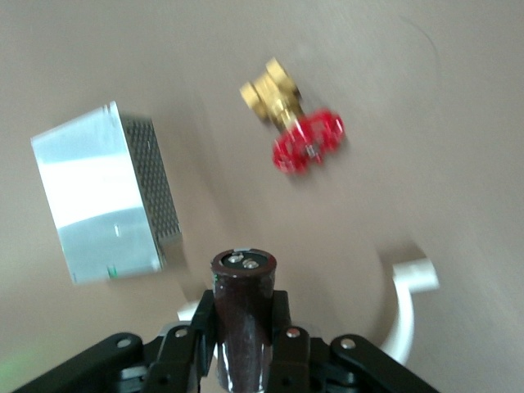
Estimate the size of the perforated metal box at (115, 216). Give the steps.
Physical size ~ 13.2 cm
Edge pixels: (86, 115), (132, 274)
Apparent size = sqrt((132 - 86)**2 + (274 - 115)**2) = 166 px
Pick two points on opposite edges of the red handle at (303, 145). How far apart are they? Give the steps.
Physical size ~ 5.0 cm
Edge pixels: (278, 168), (338, 115)
Apparent size = sqrt((338 - 278)**2 + (168 - 115)**2) = 80 px
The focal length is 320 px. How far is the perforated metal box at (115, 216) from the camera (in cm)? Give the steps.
Depth = focal length * physical size / apparent size = 320 * 13.2 / 166 = 25.4 cm
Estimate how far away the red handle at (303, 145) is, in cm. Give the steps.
Depth = focal length * physical size / apparent size = 320 * 5.0 / 80 = 20.0 cm
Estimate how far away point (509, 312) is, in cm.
21.0
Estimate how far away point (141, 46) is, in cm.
26.7
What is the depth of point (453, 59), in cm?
20.1
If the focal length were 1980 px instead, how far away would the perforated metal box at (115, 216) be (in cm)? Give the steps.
Depth = focal length * physical size / apparent size = 1980 * 13.2 / 166 = 157.4 cm
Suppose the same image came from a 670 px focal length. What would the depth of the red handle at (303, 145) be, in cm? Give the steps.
Depth = focal length * physical size / apparent size = 670 * 5.0 / 80 = 41.9 cm
